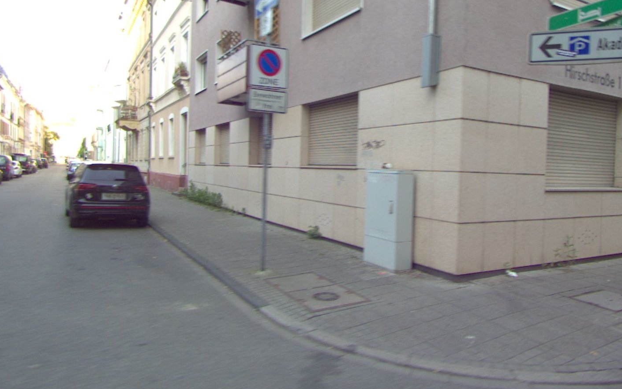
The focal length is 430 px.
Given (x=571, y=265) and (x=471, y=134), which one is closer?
(x=471, y=134)

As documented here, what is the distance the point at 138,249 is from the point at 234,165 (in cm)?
561

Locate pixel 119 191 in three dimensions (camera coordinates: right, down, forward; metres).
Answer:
(-4.67, -0.08, 10.77)

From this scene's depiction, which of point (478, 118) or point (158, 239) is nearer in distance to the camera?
point (478, 118)

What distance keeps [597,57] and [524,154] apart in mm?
2034

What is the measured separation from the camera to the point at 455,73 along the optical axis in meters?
5.66

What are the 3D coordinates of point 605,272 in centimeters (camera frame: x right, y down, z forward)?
(439, 112, 640)

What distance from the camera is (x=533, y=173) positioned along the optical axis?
255 inches

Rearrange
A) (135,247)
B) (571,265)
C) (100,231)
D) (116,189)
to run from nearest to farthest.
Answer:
(571,265) → (135,247) → (100,231) → (116,189)

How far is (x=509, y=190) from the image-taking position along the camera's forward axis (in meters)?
6.25

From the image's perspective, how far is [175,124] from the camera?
2092cm

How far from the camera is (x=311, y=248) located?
7854 millimetres

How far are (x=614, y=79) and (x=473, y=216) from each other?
4094mm

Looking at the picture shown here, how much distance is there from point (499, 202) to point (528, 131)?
1.15 metres

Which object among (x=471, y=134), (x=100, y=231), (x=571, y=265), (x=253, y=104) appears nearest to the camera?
(x=471, y=134)

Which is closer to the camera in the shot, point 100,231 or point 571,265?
point 571,265

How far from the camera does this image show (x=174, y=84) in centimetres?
2093

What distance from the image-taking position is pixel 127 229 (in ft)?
33.9

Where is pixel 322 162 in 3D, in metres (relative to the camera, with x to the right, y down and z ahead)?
(0.23, -0.60, 8.59)

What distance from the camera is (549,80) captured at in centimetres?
656

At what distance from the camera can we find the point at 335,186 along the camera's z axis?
8269 mm

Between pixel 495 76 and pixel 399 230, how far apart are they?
247 cm

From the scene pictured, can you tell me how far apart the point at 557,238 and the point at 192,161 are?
1411cm
